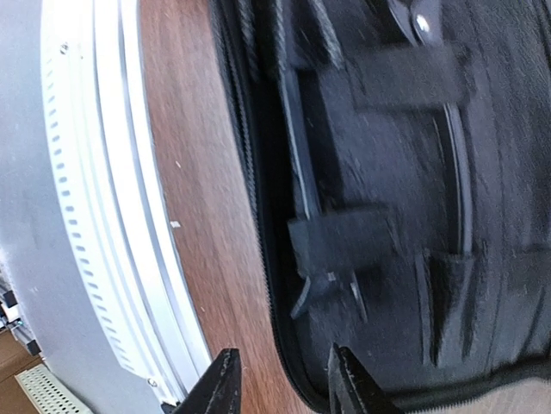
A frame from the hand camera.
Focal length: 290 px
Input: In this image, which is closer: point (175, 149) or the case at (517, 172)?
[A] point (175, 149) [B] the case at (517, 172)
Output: B
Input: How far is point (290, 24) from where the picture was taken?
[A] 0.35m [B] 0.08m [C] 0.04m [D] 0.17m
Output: B
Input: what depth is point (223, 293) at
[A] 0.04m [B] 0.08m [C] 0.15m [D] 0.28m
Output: C
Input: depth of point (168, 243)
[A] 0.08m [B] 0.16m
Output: B
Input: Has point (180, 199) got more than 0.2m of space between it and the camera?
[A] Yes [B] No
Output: B
